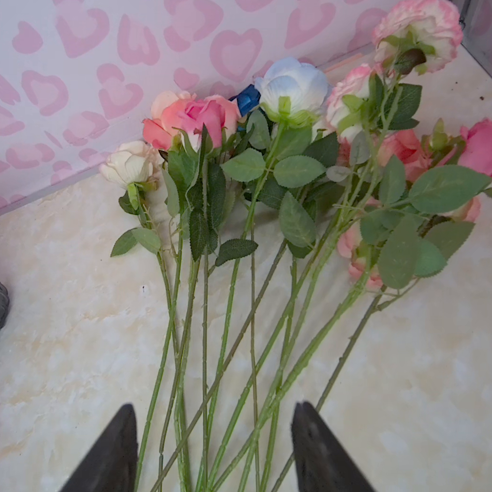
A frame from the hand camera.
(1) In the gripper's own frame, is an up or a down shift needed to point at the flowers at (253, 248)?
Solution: Down
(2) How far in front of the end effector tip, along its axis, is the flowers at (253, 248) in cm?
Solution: Roughly 20.7 cm
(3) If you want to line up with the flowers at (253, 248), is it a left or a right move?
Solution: Right
